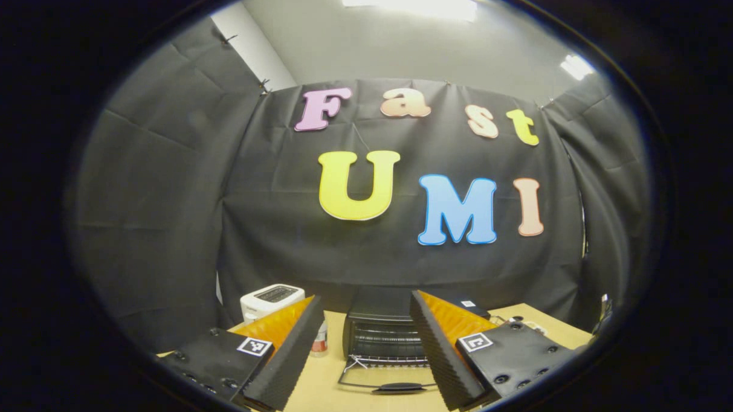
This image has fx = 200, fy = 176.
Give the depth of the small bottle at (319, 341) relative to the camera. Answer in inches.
15 in.
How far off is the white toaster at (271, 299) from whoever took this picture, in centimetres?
45 cm.
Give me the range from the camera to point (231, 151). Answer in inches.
31 in.
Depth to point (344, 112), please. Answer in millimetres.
909 mm.
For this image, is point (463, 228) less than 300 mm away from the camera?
No.
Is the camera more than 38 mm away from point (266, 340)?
Yes.
